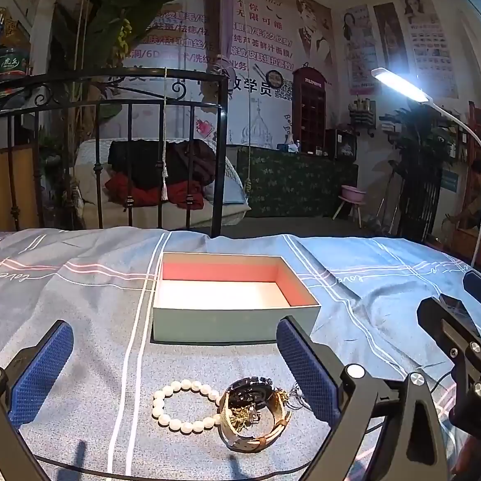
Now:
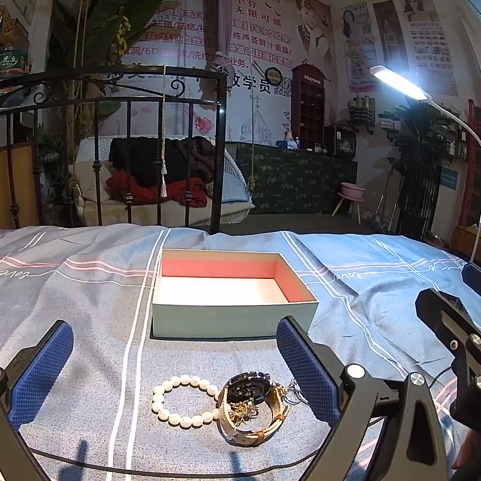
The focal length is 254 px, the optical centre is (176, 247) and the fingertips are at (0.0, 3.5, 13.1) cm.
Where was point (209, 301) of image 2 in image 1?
[210, 305]
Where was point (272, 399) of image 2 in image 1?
[273, 404]
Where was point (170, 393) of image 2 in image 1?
[171, 398]
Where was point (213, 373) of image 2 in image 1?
[215, 378]
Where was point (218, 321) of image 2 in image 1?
[219, 326]
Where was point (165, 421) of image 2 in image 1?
[165, 426]
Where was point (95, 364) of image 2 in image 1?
[95, 369]
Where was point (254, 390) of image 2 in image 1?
[256, 395]
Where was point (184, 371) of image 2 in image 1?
[184, 376]
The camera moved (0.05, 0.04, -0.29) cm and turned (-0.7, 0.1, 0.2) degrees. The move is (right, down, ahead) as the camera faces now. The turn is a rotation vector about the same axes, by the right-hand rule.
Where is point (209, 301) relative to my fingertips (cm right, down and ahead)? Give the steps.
Match in image 1: (210, 305)
Lens distortion: small
Corrected for the turn = (210, 305) rotated by (0.7, -0.1, -0.2) degrees = (210, 302)
Parallax in x = 210 - 209 = 1 px, too small to triangulate
Estimated depth ≈ 35.2 cm
Right of the camera ≈ 4.7 cm
Down from the camera ≈ 7.6 cm
From the fingertips = (right, down, depth) - fingertips = (4.7, 7.6, 35.2) - (0.0, 3.5, 13.1) = (4.7, 4.1, 22.1) cm
Between the fingers? no
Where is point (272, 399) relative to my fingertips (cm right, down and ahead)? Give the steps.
Match in image 1: (273, 404)
Lens distortion: too large to triangulate
Estimated depth ≈ 18.0 cm
Right of the camera ≈ 8.3 cm
Down from the camera ≈ 13.1 cm
From the fingertips = (right, down, depth) - fingertips = (8.3, 13.1, 18.0) - (0.0, 3.5, 13.1) = (8.3, 9.6, 4.9) cm
Between the fingers? no
